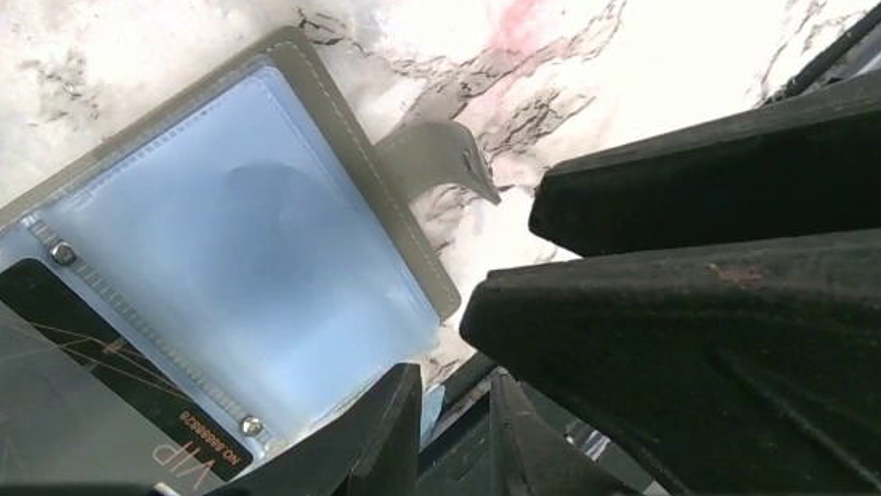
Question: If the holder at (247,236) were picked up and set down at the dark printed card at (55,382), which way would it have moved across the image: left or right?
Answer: left

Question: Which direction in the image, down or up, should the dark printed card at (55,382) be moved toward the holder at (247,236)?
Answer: up

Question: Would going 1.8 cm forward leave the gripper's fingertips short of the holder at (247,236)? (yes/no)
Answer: yes

